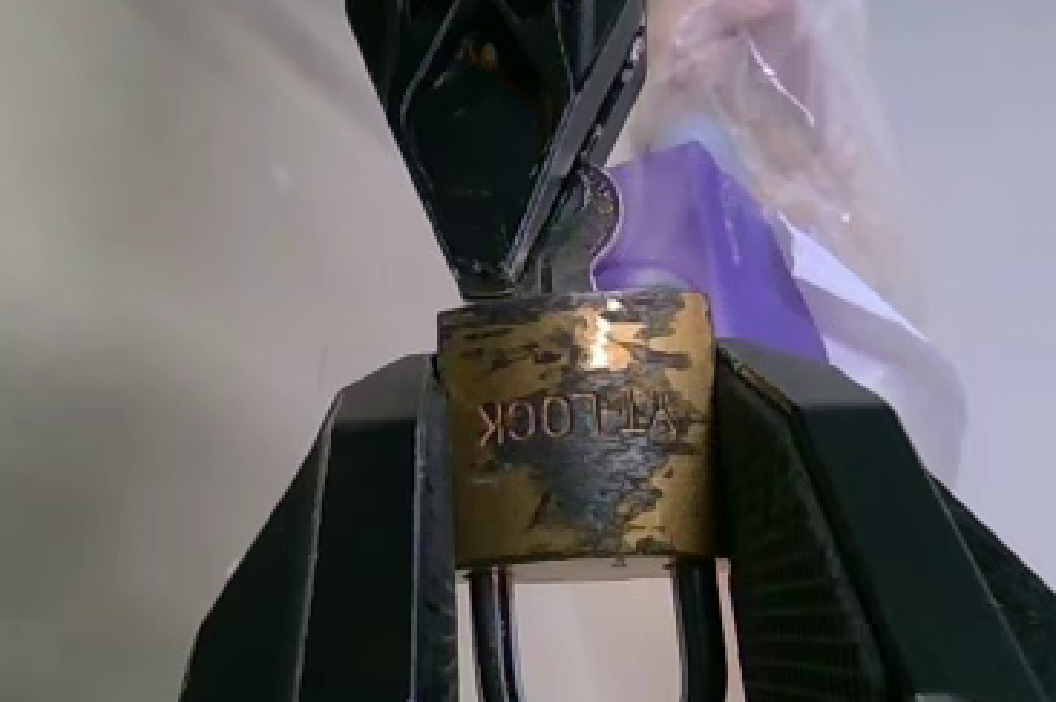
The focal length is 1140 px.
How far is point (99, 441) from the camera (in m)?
0.205
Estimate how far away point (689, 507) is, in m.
0.092
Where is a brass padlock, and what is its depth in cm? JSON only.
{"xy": [582, 418], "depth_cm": 9.1}
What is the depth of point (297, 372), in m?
0.260
